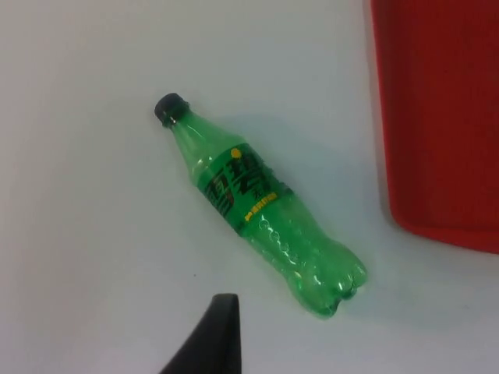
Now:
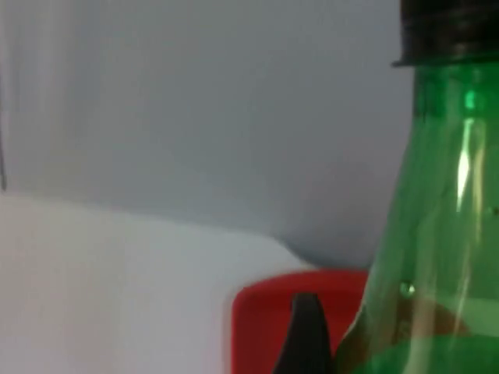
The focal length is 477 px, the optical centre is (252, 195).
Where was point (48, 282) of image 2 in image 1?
out of view
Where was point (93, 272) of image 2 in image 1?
out of view
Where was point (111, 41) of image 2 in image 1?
out of view
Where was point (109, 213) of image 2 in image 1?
out of view
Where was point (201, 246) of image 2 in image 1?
out of view
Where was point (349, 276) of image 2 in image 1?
out of view
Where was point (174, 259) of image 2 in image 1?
out of view
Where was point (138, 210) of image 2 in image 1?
out of view
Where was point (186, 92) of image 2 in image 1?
out of view
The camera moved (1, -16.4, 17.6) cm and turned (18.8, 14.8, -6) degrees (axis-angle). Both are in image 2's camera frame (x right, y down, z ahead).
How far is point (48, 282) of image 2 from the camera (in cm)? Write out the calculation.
Same point in image 1: out of view, so can't triangulate
Estimated depth ≈ 40.6 cm
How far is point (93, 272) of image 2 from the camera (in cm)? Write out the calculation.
Same point in image 1: out of view, so can't triangulate
Estimated depth ≈ 42.2 cm
